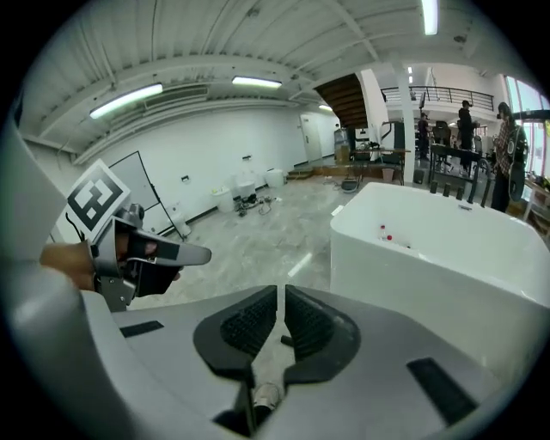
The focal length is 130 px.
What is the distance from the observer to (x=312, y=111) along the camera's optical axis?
4643mm

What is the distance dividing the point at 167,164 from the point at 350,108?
568.9 centimetres

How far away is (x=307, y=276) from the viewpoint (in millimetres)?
1011

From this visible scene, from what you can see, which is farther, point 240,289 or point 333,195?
point 333,195

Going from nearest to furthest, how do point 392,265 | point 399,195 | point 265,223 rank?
1. point 392,265
2. point 399,195
3. point 265,223

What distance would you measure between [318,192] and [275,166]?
228.2cm

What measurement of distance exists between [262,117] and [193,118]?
2053mm

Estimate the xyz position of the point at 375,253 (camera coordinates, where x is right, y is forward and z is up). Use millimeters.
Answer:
(373, 426, -123)

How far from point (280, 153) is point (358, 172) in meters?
2.633

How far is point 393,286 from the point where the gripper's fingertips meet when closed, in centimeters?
61.3

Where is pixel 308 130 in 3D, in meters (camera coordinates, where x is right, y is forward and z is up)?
(1.242, 4.761, 3.861)

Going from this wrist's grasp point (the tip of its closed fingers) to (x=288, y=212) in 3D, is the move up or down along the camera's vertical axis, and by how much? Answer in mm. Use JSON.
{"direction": "up", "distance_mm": 205}

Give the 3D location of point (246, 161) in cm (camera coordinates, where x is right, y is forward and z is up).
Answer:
(-94.1, 354.8, 177.6)

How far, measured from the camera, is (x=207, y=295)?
1.047 metres

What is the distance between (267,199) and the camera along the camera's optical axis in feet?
9.470

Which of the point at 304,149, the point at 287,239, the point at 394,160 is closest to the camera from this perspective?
the point at 287,239

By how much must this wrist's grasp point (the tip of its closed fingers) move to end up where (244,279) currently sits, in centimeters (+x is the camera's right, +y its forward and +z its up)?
(-30.6, 101.9, -48.0)

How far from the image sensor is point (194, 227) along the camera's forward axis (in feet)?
8.760

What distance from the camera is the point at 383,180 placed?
2484mm

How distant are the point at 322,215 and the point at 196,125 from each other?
11.600 ft

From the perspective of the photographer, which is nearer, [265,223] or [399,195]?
[399,195]

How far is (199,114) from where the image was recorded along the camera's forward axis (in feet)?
7.902

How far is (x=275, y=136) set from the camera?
154.59 inches

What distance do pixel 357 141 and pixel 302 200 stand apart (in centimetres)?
306.6

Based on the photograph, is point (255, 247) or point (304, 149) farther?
point (304, 149)

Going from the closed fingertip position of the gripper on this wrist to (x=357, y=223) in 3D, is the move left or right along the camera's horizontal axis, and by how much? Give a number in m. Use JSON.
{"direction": "right", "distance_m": 0.471}

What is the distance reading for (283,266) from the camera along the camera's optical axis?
116.3 cm
